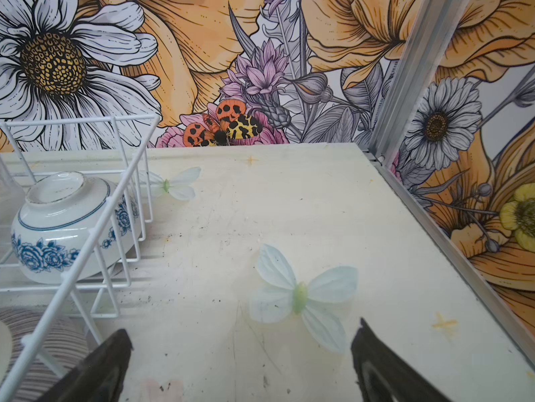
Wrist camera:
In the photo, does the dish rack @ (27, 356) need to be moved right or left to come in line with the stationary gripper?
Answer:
right
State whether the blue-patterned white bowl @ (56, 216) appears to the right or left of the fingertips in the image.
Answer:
left
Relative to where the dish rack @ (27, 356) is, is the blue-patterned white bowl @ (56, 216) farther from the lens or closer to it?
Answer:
farther
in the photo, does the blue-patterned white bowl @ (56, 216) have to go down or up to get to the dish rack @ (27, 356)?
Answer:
down
